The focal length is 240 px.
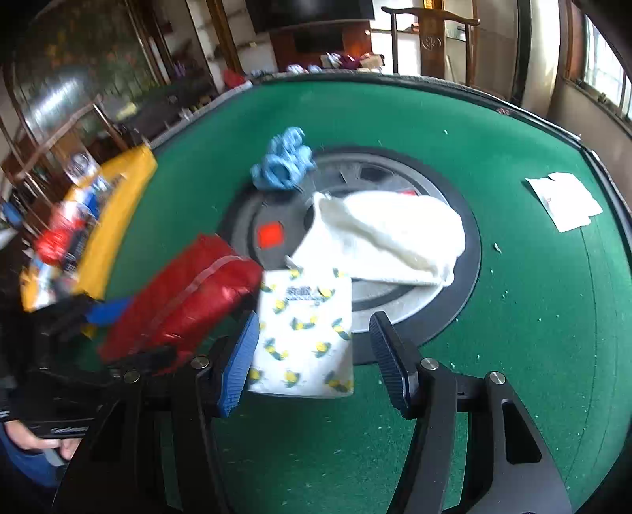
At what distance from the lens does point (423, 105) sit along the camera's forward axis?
331 mm

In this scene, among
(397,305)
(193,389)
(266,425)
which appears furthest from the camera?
(397,305)

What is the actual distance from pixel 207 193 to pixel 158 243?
84 millimetres

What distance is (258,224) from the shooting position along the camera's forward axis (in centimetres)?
21.9

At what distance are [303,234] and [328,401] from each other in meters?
0.13

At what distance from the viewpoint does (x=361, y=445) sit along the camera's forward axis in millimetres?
107

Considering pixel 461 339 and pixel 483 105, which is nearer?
pixel 461 339

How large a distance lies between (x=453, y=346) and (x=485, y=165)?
0.23 metres

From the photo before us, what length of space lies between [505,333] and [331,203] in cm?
16.3

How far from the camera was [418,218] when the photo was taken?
6.52 inches

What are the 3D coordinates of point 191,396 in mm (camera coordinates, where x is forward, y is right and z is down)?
(60, -38, 43)

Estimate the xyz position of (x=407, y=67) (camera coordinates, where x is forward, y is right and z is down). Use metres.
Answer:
(1.512, 0.814, -1.661)

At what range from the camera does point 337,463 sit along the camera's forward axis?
10.3cm

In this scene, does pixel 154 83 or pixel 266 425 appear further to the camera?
pixel 154 83

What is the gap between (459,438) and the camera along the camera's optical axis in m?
0.10

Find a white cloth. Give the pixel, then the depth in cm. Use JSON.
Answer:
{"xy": [394, 236], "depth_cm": 16.1}

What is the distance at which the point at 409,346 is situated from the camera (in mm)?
87

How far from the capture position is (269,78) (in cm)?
53.6

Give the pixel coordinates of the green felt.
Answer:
(533, 336)

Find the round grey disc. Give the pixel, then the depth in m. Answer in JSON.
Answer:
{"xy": [469, 253], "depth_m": 0.165}
